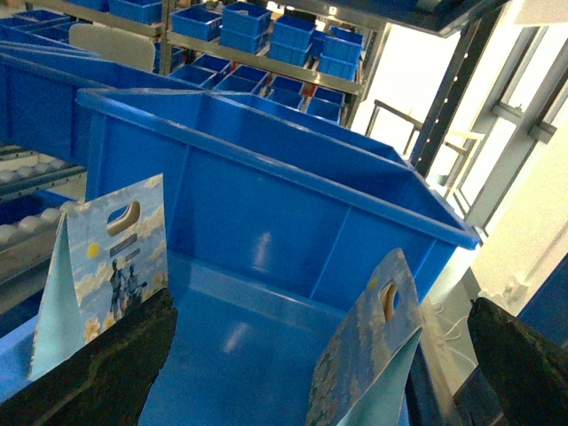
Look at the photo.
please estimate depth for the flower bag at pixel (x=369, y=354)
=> 24.4 centimetres
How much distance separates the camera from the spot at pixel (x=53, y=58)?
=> 82.3 centimetres
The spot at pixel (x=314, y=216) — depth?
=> 39.0 centimetres
